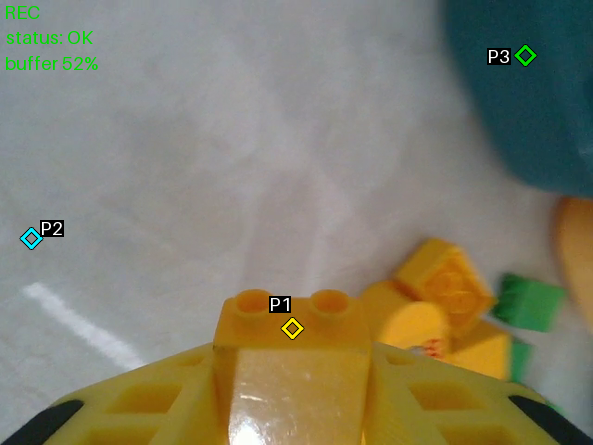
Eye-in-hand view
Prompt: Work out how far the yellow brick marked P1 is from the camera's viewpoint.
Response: approximately 7.9 cm

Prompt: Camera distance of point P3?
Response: approximately 14.3 cm

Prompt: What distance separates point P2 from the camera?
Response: approximately 14.4 cm

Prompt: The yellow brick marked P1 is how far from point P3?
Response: approximately 14.4 cm

